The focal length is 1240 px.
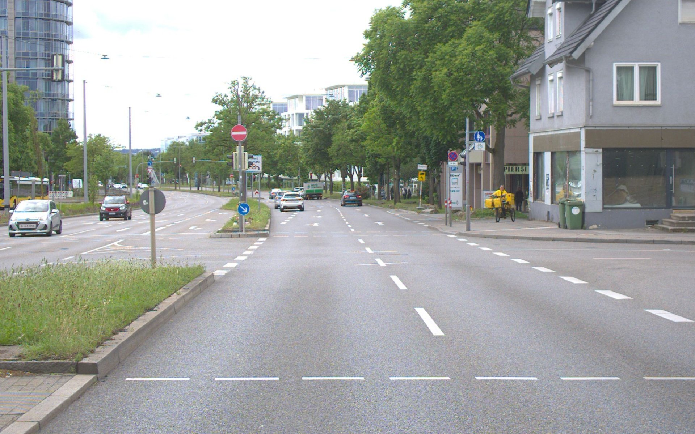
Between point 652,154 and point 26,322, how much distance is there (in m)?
42.2

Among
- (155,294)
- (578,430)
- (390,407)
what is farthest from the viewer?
(155,294)

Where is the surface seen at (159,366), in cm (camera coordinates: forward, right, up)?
(1084, -163, -134)

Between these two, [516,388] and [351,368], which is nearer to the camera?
[516,388]

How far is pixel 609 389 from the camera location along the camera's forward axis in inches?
384

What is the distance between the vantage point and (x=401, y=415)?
850 cm

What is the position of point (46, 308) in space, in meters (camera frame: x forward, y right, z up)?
(12.67, -3.06, -0.97)

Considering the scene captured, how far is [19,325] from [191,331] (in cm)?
237

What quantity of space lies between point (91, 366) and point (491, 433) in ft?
11.5

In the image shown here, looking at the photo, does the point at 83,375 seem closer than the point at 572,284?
Yes

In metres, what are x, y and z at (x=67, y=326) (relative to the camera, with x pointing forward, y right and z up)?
(10.97, -2.45, -1.00)

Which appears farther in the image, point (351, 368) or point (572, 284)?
point (572, 284)

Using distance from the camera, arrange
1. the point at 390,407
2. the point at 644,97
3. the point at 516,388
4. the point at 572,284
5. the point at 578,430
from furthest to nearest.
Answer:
the point at 644,97 > the point at 572,284 > the point at 516,388 > the point at 390,407 > the point at 578,430

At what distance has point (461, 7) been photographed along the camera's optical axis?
198 ft

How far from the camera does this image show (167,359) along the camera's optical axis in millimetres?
11164

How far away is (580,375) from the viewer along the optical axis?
1042 cm

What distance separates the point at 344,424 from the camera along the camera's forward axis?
819 centimetres

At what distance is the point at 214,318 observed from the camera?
47.5 ft

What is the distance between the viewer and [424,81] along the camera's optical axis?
61420mm

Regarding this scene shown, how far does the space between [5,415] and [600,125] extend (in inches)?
1468

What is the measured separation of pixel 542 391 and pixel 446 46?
5212 centimetres

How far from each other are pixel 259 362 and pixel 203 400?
2012 mm

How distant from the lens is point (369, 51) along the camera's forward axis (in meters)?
63.4
